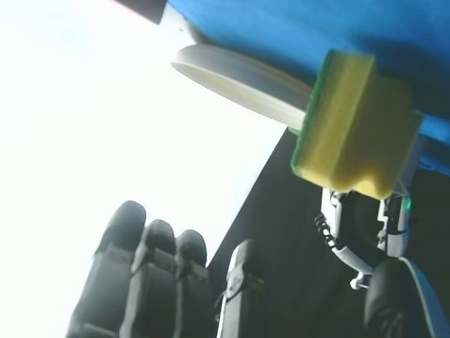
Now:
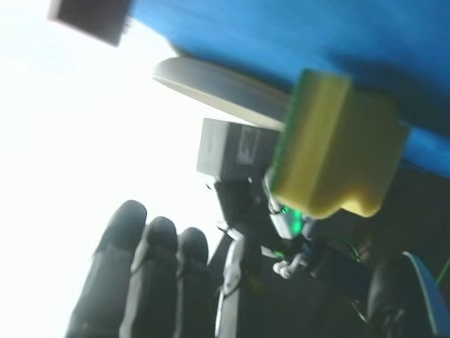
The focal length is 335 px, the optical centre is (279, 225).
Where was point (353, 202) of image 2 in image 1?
[369, 180]
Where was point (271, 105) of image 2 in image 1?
[289, 91]
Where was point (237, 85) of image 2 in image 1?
[257, 71]
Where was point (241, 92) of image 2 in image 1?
[262, 77]
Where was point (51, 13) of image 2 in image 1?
out of view
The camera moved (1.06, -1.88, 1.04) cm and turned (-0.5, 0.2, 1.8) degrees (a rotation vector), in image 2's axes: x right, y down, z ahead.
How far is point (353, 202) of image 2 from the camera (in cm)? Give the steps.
In image 1: (369, 180)
Lens distortion: small
Corrected for the turn = (369, 180) rotated by (0.5, -0.2, -1.8) degrees = (366, 174)
Parallax in y = 174 − 202 = -28 px
Pixels from centre = 174 − 225 = -51 px
Depth = (focal length × move down − pixels from centre × move ahead) ÷ parallax = (335 × (-1.88) − (-51) × 1.04) ÷ (-28) = (-629.8 − (-53.04)) ÷ (-28) = -576.76 ÷ (-28) = 20.6 cm
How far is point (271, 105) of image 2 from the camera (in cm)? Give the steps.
In image 1: (289, 91)
Lens distortion: small
Corrected for the turn = (289, 91) rotated by (0.5, -0.2, -1.8) degrees = (284, 87)
Parallax in y = 87 − 105 = -18 px
Pixels from centre = 87 − 225 = -138 px
Depth = (focal length × move down − pixels from centre × move ahead) ÷ parallax = (335 × (-1.88) − (-138) × 1.04) ÷ (-18) = (-629.8 − (-143.52)) ÷ (-18) = -486.28 ÷ (-18) = 27.0 cm
